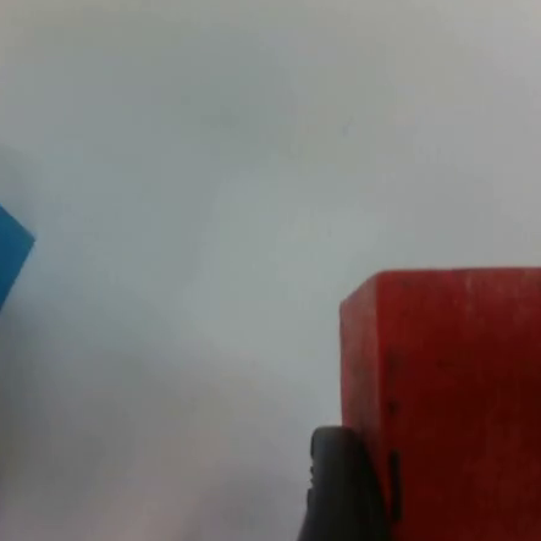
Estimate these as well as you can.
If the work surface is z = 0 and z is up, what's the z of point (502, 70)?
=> Its height is 0.0 cm.
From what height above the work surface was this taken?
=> It's 31.3 cm up.
